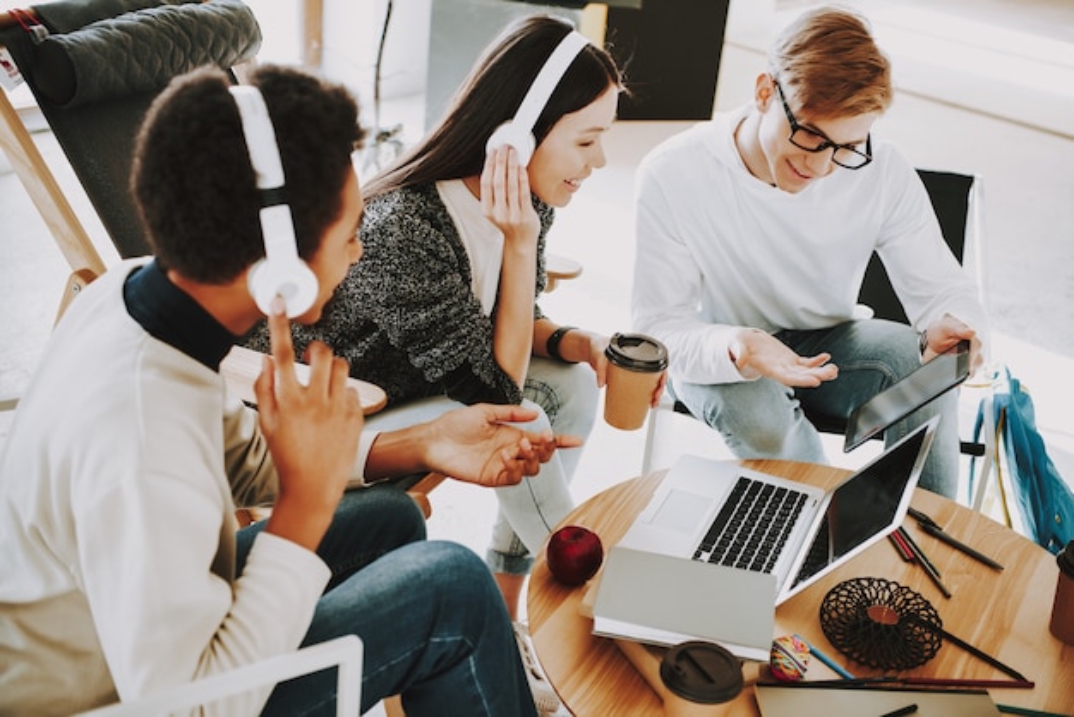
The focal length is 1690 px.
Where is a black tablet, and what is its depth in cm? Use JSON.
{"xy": [908, 395], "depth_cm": 189.2}
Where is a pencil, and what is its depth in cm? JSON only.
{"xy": [968, 683], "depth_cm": 157.0}
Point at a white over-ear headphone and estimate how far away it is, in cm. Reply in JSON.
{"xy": [273, 215], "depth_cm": 136.0}
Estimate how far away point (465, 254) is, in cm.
196.3
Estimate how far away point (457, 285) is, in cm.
192.7
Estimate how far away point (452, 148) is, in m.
1.92
